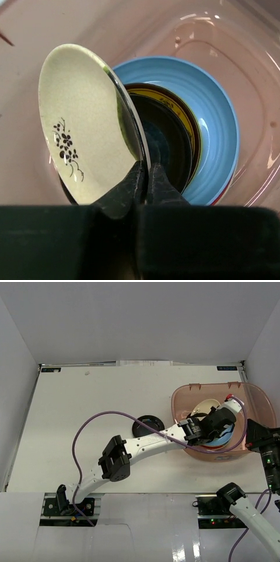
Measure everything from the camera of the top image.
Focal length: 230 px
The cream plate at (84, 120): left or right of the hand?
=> left
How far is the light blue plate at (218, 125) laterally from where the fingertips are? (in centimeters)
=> right: 7.3 centimeters
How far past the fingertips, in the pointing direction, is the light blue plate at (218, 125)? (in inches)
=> 3.9 inches
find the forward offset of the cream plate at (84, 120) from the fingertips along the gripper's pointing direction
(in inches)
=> 1.9 inches
